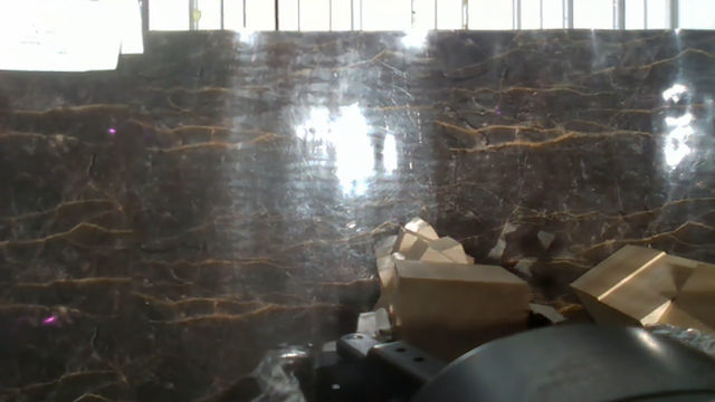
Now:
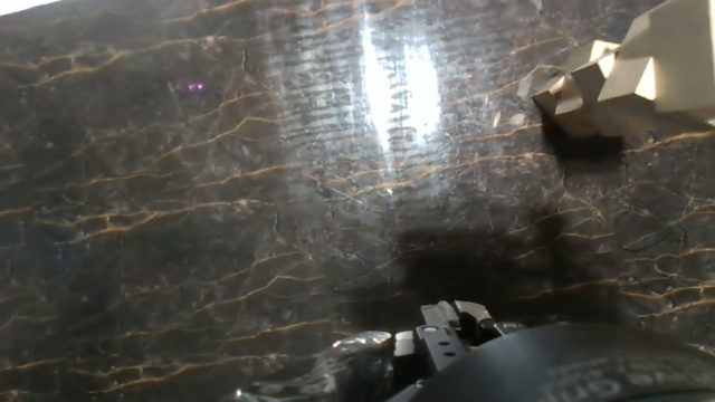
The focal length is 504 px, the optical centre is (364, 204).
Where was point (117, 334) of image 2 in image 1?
out of view
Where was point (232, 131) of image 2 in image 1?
[67, 234]
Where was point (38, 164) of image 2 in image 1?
out of view
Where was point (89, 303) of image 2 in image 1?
out of view
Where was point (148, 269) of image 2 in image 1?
out of view
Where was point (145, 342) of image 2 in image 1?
out of view
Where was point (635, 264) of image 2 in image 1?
out of view
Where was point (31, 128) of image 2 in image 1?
out of view
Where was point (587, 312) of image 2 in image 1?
out of view
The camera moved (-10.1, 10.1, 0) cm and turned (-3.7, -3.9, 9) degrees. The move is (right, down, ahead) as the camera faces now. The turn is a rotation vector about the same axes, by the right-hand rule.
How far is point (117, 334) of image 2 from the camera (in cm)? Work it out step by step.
Match in image 1: out of view, so can't triangulate
Depth ~ 47.8 cm
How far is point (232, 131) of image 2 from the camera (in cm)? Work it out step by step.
Match in image 1: (67, 234)
Lens distortion: small
Without the rotation = (67, 234) rotated by (3.7, 3.9, -9) degrees = (118, 243)
Disparity in x = 118 - 232 = -114 px
Pixels from centre = 118 - 364 = -246 px
Depth = (focal length * move right - pixels from centre * move ahead) / disparity = (504 * (-10.1) - (-246) * 0) / (-114) = (-5090.4 - 0) / (-114) = -5090.4 / (-114) = 44.7 cm
